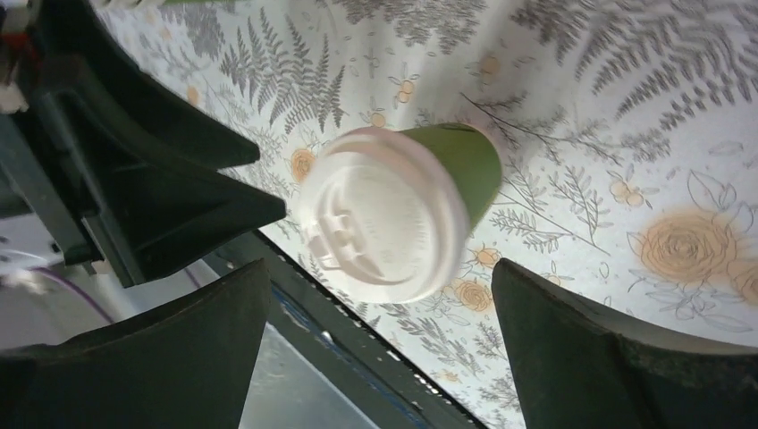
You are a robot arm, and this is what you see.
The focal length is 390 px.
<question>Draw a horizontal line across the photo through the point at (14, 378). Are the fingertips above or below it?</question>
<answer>above</answer>
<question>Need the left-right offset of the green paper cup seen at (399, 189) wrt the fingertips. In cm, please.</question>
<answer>right 0.8 centimetres</answer>
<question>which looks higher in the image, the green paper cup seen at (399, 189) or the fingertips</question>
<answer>the green paper cup seen at (399, 189)</answer>
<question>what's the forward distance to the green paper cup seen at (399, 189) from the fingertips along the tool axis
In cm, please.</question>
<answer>3.4 centimetres</answer>
